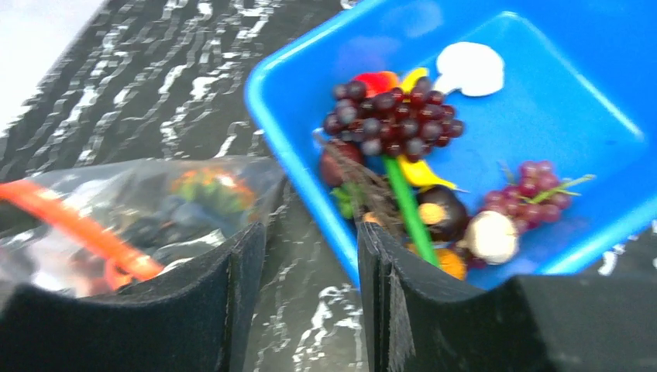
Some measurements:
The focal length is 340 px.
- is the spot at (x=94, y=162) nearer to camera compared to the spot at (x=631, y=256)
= no
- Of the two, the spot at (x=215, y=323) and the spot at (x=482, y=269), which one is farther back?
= spot at (x=482, y=269)
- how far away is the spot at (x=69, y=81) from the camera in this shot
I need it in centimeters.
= 52.6
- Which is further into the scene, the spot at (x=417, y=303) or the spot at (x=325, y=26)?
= spot at (x=325, y=26)
